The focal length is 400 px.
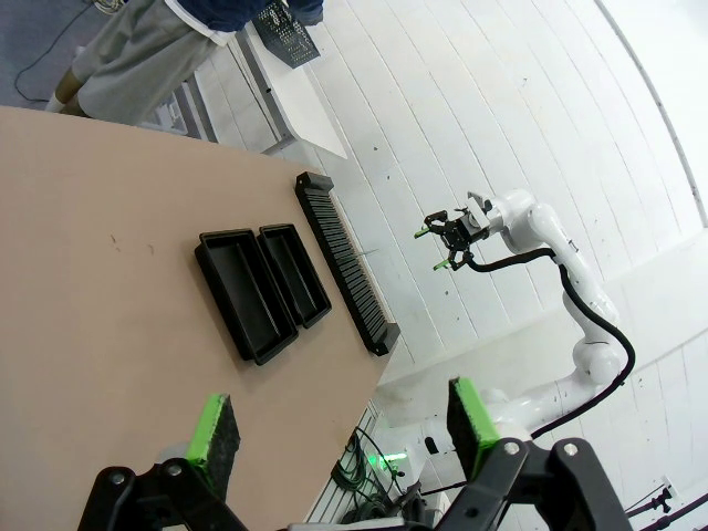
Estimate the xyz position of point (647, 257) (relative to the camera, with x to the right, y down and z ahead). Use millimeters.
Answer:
(1572, -71, 1729)

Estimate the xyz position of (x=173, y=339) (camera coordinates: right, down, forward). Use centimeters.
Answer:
(-20.3, 7.8, 41.9)

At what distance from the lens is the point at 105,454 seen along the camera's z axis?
0.276 m

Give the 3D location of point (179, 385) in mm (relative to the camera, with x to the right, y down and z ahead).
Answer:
(-188, 125, 397)

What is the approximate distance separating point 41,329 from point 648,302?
238.6cm

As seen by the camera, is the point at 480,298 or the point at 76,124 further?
the point at 480,298

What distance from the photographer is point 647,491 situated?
6.009 feet

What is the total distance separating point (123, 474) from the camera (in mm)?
87

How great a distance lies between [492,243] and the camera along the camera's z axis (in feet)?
6.547

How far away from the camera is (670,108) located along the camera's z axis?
1577mm

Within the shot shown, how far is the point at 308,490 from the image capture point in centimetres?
50.9

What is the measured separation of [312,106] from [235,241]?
108.3 cm

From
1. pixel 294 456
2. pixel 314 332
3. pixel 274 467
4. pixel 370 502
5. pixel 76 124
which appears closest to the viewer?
pixel 76 124

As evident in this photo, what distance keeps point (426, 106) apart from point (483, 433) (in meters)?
2.130

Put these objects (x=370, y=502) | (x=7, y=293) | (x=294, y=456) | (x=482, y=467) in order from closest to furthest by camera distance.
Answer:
(x=482, y=467), (x=7, y=293), (x=294, y=456), (x=370, y=502)

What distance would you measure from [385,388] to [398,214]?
0.983 meters

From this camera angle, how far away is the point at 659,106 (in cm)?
160.5

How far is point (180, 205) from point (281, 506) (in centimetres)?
42.9

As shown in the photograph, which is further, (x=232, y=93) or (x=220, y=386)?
(x=232, y=93)

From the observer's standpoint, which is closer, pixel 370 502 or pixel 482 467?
pixel 482 467

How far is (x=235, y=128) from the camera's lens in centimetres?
237.1

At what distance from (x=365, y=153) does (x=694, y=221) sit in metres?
1.910

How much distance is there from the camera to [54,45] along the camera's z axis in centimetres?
134.9
